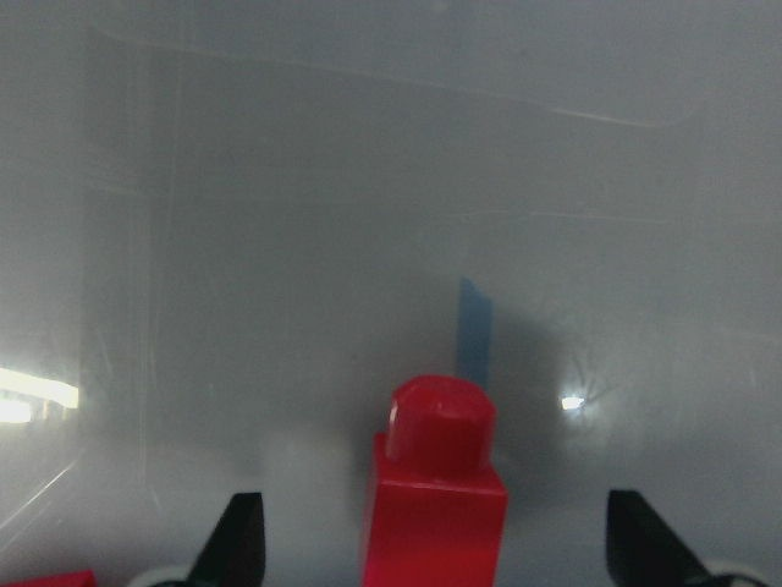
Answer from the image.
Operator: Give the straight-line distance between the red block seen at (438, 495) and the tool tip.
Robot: Approximately 0.025 m.
